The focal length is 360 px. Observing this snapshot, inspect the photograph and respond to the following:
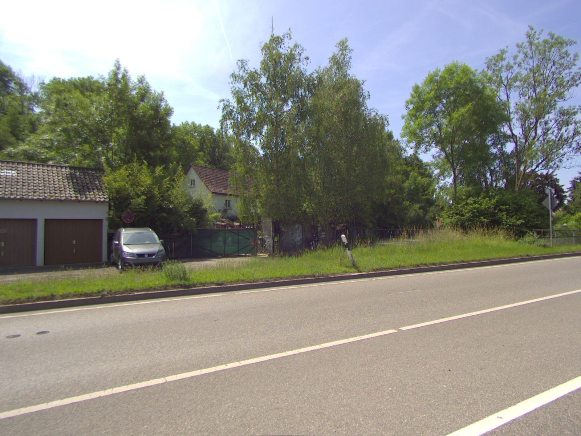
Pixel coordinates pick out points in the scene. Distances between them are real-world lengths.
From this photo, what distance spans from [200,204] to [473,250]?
1461 centimetres

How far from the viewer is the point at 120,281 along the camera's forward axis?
23.9ft

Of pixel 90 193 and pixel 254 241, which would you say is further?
pixel 254 241

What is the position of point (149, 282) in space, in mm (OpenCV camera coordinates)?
(-2902, 1280, 7331)

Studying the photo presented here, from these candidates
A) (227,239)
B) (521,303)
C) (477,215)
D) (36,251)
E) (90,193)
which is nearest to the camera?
(521,303)

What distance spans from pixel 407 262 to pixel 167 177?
1592 cm

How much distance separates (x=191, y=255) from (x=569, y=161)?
1279 inches

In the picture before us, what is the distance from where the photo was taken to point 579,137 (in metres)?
30.3

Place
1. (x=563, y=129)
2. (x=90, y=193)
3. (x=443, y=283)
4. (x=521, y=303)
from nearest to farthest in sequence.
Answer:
1. (x=521, y=303)
2. (x=443, y=283)
3. (x=90, y=193)
4. (x=563, y=129)

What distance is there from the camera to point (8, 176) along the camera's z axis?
55.1 feet

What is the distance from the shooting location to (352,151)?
26.0m

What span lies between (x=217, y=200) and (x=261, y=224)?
980 inches

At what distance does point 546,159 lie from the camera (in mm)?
31848

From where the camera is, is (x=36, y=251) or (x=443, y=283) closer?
(x=443, y=283)

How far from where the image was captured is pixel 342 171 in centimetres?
2141

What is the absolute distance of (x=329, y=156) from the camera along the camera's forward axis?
20.9 meters

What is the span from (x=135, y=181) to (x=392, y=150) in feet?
59.7

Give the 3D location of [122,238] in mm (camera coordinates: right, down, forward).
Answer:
(-7593, 896, 16031)

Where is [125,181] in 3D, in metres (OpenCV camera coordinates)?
(-9.00, -1.90, 19.37)

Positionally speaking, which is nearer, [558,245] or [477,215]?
[558,245]

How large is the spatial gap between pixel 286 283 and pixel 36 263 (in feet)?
45.3

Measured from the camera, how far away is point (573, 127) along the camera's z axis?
31891 mm

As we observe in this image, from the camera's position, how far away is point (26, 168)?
58.7ft
